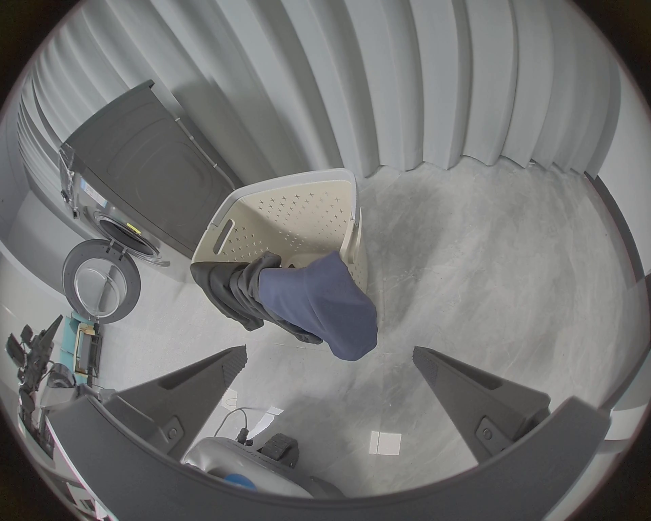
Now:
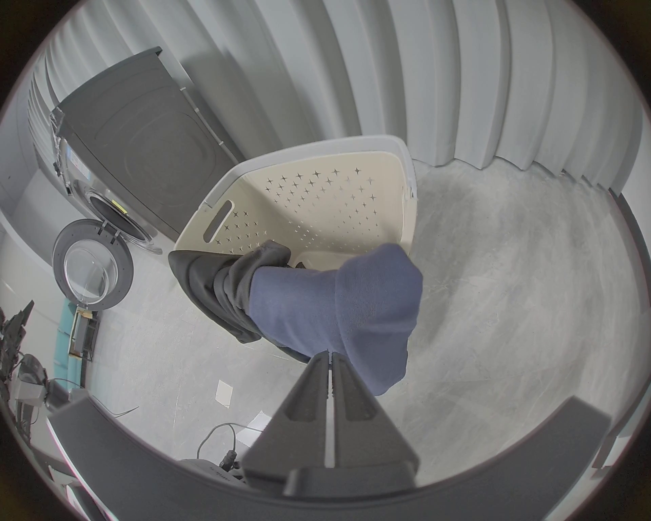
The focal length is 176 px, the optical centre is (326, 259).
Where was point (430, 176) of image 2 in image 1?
[401, 180]
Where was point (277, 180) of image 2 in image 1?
[267, 202]
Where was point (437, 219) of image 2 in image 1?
[405, 219]
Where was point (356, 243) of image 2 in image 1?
[335, 245]
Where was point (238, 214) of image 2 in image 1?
[238, 229]
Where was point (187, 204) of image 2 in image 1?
[192, 222]
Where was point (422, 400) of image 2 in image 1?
[397, 369]
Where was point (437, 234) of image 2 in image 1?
[405, 232]
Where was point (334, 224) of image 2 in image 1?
[315, 231]
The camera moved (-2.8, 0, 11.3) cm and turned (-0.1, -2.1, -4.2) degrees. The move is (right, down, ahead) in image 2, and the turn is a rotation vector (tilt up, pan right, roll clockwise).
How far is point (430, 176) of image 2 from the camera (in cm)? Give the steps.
Same point in image 1: (401, 180)
Lens distortion: too large to triangulate
Estimated depth ≈ 63.5 cm
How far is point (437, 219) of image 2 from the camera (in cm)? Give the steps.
Same point in image 1: (405, 219)
Lens distortion: too large to triangulate
Estimated depth ≈ 53.0 cm
